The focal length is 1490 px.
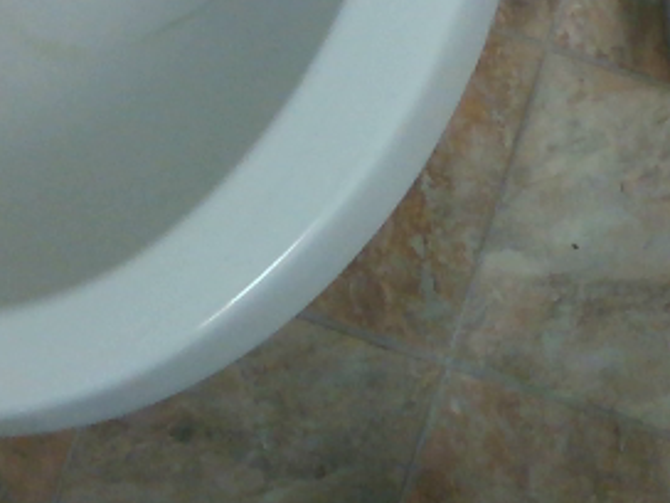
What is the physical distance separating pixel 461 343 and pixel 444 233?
0.067m

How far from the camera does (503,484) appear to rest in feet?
2.905

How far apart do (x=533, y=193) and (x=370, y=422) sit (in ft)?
0.548

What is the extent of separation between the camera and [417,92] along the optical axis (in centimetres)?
51.5

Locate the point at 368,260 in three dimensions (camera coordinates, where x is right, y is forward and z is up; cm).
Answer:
(2.0, 88.9, -0.5)

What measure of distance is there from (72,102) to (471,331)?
316 millimetres

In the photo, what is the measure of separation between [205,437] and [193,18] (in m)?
0.305

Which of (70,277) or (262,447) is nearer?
(70,277)

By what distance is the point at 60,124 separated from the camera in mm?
659

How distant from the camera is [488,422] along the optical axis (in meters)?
0.885

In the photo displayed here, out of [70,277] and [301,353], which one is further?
[301,353]

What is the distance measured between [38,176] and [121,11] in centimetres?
10.5

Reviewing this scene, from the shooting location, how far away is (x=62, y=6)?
2.299 feet

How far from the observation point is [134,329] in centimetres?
52.7

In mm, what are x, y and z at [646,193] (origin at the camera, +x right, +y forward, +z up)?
(184, 879, 34)

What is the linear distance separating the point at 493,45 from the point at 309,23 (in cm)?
32.9

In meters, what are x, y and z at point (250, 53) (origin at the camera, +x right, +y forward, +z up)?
(-0.036, 0.632, 0.084)

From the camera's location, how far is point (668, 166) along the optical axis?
2.881 ft

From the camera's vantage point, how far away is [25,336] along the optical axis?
533 mm

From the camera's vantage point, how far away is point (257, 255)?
0.521m
